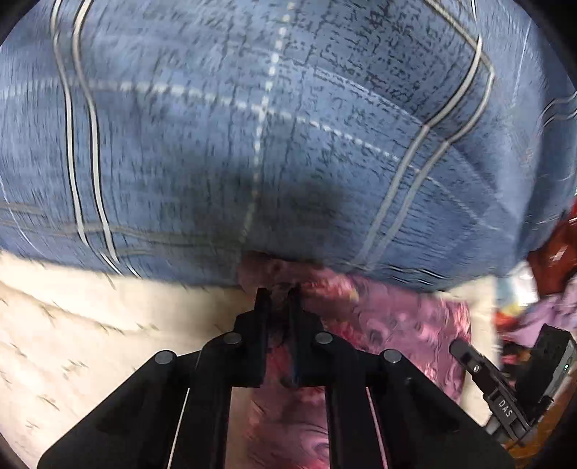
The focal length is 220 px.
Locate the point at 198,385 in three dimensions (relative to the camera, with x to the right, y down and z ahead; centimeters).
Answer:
(-2.7, 4.5, 5.2)

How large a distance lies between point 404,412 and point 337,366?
29 millimetres

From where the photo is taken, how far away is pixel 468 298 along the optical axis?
242 millimetres

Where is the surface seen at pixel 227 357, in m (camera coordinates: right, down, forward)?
(-0.021, 0.042, 0.066)

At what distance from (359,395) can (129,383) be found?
7.4cm

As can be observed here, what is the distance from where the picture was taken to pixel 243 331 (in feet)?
0.27

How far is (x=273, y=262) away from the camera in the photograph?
0.417 ft

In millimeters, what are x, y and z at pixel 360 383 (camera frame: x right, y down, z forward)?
(23, 45, 55)

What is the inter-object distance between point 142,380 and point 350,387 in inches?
2.64

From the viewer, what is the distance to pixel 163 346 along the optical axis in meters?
0.13

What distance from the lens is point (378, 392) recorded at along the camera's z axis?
6.0 centimetres

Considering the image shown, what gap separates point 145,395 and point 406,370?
0.290 feet

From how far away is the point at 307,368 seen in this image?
0.216 feet

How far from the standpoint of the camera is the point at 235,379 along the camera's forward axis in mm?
62

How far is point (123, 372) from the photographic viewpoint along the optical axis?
0.352 ft

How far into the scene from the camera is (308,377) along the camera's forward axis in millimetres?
63

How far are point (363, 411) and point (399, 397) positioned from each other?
0.01m
